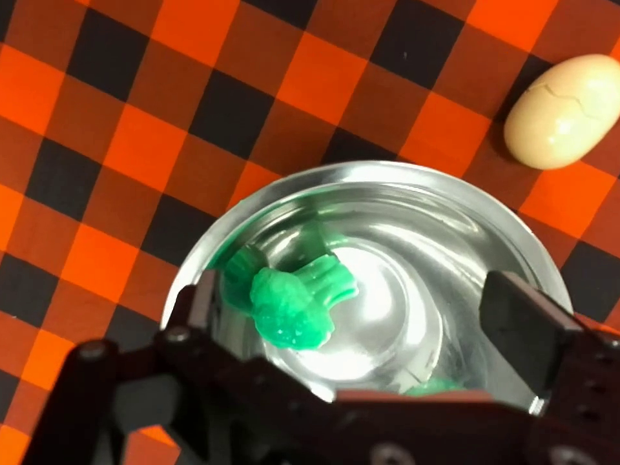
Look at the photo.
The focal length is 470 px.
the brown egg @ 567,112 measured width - 5 centimetres
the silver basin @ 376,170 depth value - 21 centimetres
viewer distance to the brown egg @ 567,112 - 24 centimetres
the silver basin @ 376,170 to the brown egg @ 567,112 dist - 11 centimetres
